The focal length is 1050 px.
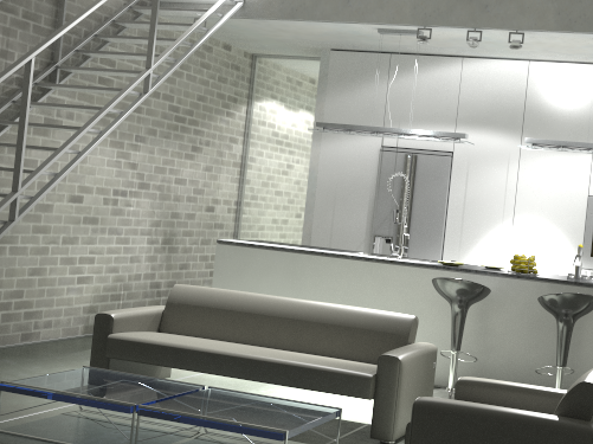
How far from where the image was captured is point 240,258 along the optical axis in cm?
913

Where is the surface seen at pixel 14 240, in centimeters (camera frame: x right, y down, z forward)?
(-220, 15, 849)

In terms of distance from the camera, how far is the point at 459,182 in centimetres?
1033

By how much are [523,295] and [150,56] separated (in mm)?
3471

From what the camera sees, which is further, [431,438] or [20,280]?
[20,280]

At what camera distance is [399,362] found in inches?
241

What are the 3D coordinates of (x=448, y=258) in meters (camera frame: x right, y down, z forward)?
(1.51, 0.37, 10.35)

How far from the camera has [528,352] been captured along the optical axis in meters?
8.13

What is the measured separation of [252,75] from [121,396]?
22.4 feet

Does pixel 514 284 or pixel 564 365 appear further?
pixel 514 284

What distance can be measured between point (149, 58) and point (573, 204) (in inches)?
167

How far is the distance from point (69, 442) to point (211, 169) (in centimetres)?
596

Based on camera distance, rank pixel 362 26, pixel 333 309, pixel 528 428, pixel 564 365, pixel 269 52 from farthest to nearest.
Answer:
pixel 269 52 > pixel 362 26 > pixel 564 365 > pixel 333 309 > pixel 528 428

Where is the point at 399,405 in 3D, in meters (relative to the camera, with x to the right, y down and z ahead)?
(0.61, 1.08, 6.15)

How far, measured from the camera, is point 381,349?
267 inches

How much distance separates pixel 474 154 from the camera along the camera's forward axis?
10.3 meters

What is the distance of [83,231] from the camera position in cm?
933

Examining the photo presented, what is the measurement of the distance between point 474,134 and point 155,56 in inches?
133

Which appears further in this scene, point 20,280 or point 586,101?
point 586,101

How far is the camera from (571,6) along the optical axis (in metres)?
8.46

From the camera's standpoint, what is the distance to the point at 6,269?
844 cm

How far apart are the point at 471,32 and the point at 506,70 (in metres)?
1.27

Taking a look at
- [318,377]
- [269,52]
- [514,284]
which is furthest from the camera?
[269,52]
